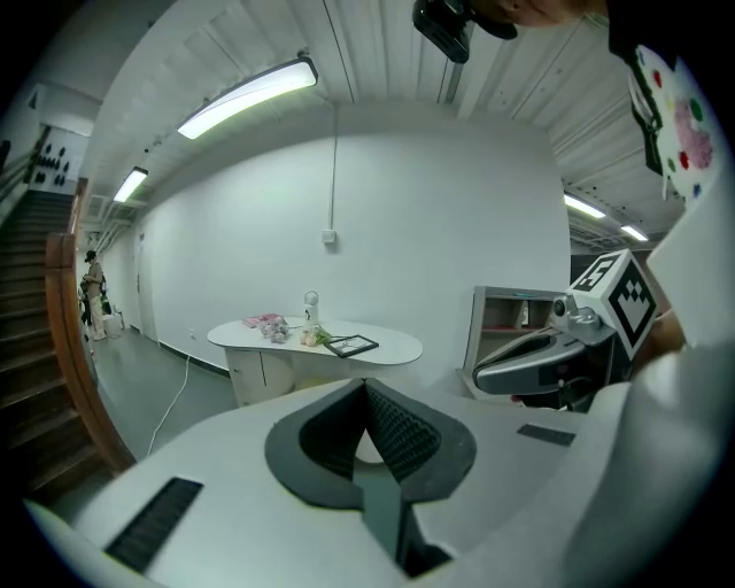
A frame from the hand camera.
Prompt: In this photo, does the table at <396, 346> lie less than 40 centimeters from the point the shot was taken from?
1: No
2: Yes
Response: 1

Prompt: Determine whether the point at <214, 355> is positioned at a distance of less than 300 centimeters from the camera.
1: No
2: Yes
Response: 2

Prompt: Give me the range from the camera to the point at <263, 338>.
1: 40.9 centimeters
2: 21.0 centimeters
3: 79.4 centimeters
Response: 3

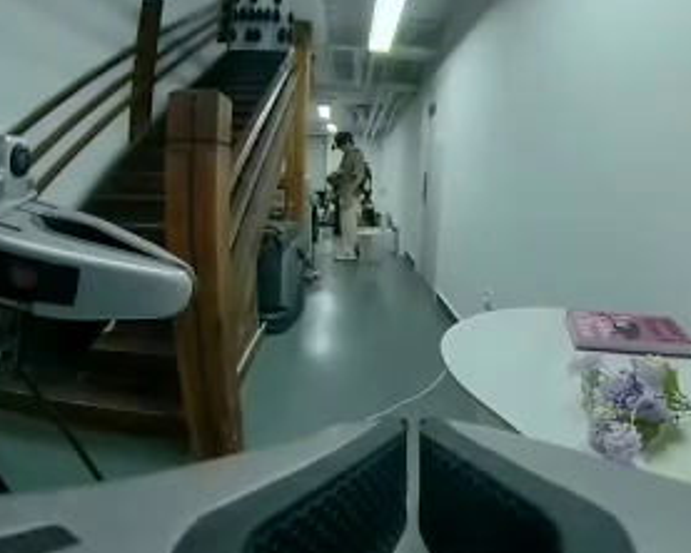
Prompt: In this photo, does the point at <619, 115> lie less than 60 centimeters from the point the shot was taken from?
1: Yes
2: No
Response: 2

Prompt: Determine whether the point at <128, 312> is positioned at a distance of less than 24 centimeters from the camera.
1: No
2: Yes
Response: 2

Prompt: Give me the range from the camera to the point at <288, 140>.
1: 300.5 centimeters
2: 185.8 centimeters
Response: 1

